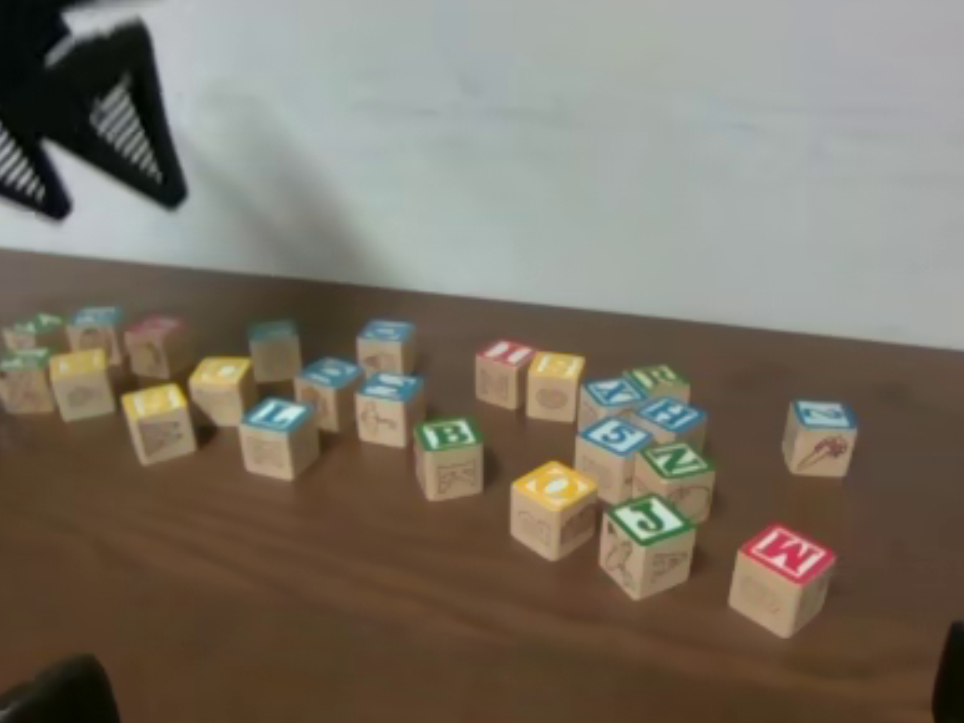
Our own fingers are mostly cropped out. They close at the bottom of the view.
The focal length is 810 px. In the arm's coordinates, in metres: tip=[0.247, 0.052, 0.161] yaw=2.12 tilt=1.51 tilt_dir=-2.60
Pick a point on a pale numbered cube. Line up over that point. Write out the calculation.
Pale numbered cube: at (820, 425)
Spot straight below the gripper: below the picture
Gap right in the picture ≈ 0.167 m
Gap up in the picture ≈ 0.308 m
Picture right, in the arm's axes = (cos(yaw), sin(yaw)) = (cos(2.12), sin(2.12)) = (-0.522, 0.853)
Picture up, in the arm's axes = (-sin(yaw), cos(yaw)) = (-0.853, -0.522)
Move = gap right * picture right + gap up * picture up = 0.167 * (-0.522, 0.853) + 0.308 * (-0.853, -0.522) = (-0.350, -0.018) m
Goal = tip + move = (0.247, 0.052) + (-0.350, -0.018) = (-0.103, 0.034) m
Length of the move = sqrt((-0.350)^2 + (-0.018)^2) = 0.350 m
Lined up already (within 0.02 m)? 0.350 >= 0.02, so no
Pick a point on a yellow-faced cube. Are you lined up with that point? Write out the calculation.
Yellow-faced cube: at (554, 509)
Spot straight below the gripper: below the picture
Gap right in the picture ≈ 0.023 m
Gap up in the picture ≈ 0.235 m
Picture right, in the arm's axes = (cos(yaw), sin(yaw)) = (cos(2.12), sin(2.12)) = (-0.522, 0.853)
Picture up, in the arm's axes = (-sin(yaw), cos(yaw)) = (-0.853, -0.522)
Move = gap right * picture right + gap up * picture up = 0.023 * (-0.522, 0.853) + 0.235 * (-0.853, -0.522) = (-0.212, -0.103) m
Goal = tip + move = (0.247, 0.052) + (-0.212, -0.103) = (0.035, -0.051) m
Length of the move = sqrt((-0.212)^2 + (-0.103)^2) = 0.236 m
Lined up (within 0.02 m)? 0.236 >= 0.02, so no
